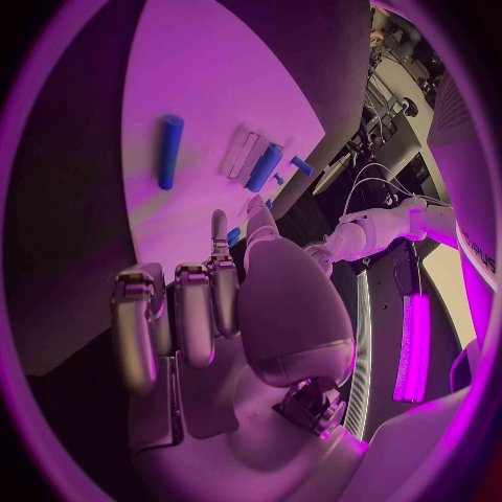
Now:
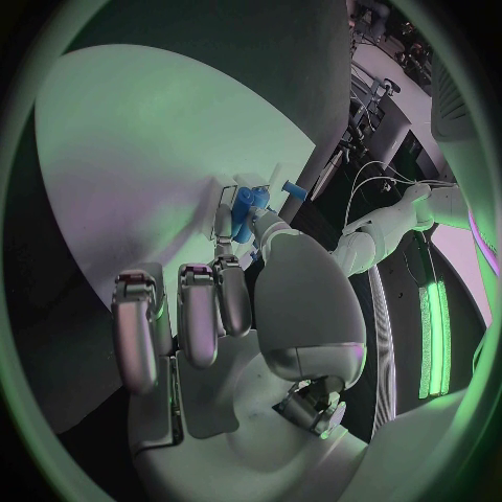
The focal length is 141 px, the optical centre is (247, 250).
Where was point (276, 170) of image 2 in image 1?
[289, 141]
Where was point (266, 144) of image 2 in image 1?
[285, 113]
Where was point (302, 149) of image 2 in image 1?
[313, 131]
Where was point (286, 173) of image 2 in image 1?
[297, 147]
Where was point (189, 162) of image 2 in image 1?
[229, 101]
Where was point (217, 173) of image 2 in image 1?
[243, 120]
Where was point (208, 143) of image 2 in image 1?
[245, 93]
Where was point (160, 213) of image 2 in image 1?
[197, 133]
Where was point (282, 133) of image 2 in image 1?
[299, 109]
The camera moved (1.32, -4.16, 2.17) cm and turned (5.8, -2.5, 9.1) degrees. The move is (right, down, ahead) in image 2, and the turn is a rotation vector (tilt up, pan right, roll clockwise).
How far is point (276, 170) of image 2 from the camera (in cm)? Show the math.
In image 1: (289, 141)
Lens distortion: too large to triangulate
Depth ≈ 19.7 cm
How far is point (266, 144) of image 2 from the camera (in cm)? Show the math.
In image 1: (285, 113)
Lens distortion: too large to triangulate
Depth ≈ 13.9 cm
